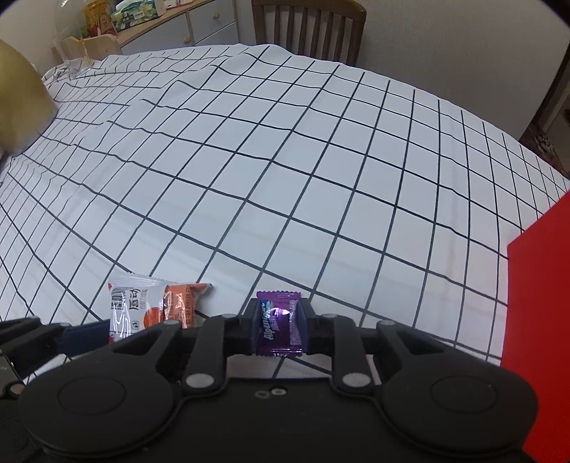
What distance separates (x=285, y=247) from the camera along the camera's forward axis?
193mm

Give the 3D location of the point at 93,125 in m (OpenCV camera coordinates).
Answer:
(-0.269, -0.169, 0.287)

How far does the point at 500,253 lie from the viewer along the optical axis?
0.604 feet

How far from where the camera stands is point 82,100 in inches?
13.12

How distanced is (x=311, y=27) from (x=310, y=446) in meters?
1.093

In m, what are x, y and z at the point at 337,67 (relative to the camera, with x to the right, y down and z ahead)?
(0.083, -0.253, 0.316)

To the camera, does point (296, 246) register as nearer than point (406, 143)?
Yes

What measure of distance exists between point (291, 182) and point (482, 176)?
0.717 feet

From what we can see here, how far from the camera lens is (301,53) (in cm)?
84.4

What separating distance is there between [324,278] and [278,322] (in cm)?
6.2

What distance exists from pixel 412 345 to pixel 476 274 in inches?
6.18

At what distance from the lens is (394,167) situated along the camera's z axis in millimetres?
228

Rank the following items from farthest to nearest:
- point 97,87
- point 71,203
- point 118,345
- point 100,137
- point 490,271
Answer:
point 97,87 → point 100,137 → point 71,203 → point 490,271 → point 118,345

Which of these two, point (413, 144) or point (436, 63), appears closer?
point (413, 144)

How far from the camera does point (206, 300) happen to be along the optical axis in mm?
176

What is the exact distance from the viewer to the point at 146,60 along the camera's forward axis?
0.365 metres

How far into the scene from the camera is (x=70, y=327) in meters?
0.118

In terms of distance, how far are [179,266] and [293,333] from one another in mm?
105

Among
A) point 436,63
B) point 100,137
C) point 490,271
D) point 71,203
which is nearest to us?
point 490,271

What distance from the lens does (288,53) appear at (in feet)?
1.098

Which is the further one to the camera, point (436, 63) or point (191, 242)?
point (436, 63)

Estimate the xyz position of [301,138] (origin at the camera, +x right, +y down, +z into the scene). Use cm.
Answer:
(2.1, -10.2, 24.5)

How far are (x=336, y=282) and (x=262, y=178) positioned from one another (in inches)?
4.22
